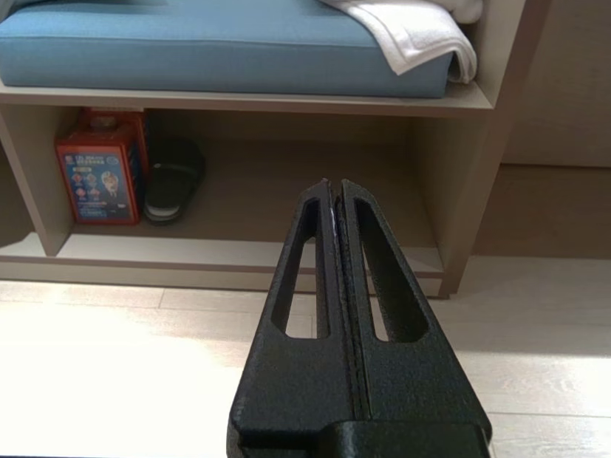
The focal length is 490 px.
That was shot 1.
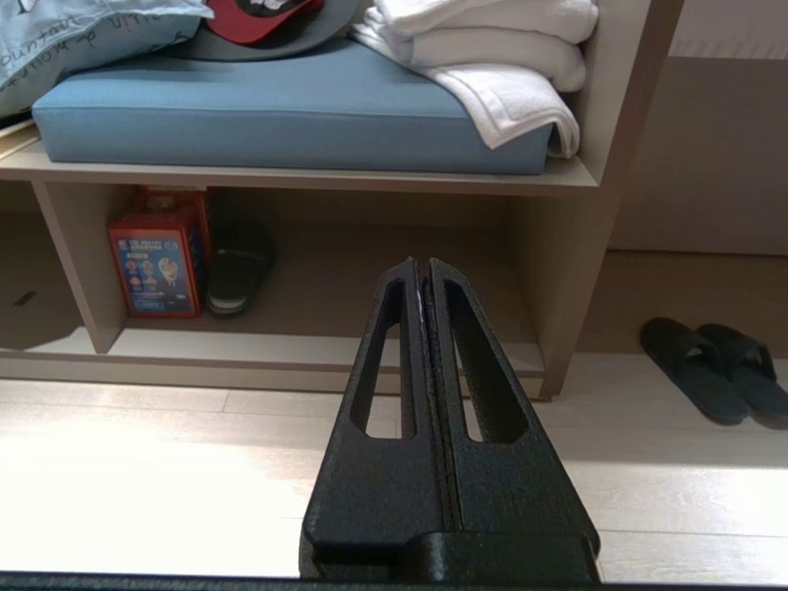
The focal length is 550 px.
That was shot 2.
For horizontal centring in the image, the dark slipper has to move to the left.
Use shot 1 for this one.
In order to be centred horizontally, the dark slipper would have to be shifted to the right.
